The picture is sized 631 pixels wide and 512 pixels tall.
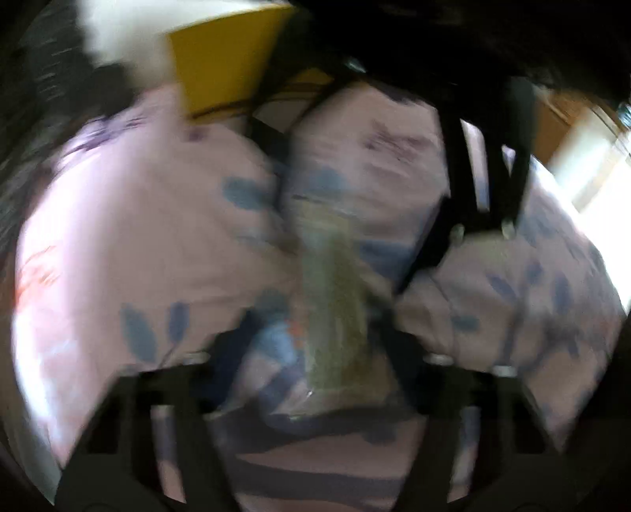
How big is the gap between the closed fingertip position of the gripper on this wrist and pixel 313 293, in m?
0.011

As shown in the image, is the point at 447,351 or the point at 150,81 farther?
the point at 150,81

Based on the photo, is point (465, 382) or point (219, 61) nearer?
point (465, 382)

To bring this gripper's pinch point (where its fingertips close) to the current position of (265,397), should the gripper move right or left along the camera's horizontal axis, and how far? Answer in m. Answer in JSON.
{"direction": "left", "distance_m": 0.024}

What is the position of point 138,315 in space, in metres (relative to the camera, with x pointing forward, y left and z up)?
(0.119, 0.111, -0.041)

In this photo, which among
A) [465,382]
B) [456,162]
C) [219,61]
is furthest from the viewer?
[219,61]

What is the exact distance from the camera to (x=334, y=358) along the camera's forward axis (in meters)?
0.113

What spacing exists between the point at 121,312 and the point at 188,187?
0.111 meters

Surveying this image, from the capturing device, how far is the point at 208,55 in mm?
169

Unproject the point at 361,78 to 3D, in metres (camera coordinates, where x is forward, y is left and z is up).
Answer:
(0.095, -0.023, 0.084)

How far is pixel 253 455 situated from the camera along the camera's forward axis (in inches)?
3.31

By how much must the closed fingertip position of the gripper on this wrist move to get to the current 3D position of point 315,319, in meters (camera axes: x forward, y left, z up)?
(-0.007, 0.000, -0.001)

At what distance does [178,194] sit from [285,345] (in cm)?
14.5

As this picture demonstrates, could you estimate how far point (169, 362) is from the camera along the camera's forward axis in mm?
107

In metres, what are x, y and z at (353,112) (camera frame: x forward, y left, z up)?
(0.238, -0.043, 0.154)

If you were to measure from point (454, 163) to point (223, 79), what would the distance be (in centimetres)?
24.6

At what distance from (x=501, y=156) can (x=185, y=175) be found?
0.221 m

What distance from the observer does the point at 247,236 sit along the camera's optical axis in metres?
0.151

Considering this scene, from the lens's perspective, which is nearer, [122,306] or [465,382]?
[465,382]

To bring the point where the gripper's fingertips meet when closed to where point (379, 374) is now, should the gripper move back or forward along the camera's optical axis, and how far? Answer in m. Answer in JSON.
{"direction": "back", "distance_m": 0.022}

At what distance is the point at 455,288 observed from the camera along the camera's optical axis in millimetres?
133

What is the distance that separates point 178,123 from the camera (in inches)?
9.36

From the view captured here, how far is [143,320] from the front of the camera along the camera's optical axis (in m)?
0.118

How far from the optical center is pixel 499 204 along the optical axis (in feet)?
0.254

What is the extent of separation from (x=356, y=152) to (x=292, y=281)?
5.11 inches

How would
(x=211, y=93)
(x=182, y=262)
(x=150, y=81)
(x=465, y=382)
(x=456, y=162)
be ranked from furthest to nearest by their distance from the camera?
(x=150, y=81) → (x=211, y=93) → (x=182, y=262) → (x=456, y=162) → (x=465, y=382)

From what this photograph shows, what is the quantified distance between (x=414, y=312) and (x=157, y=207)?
0.655 feet
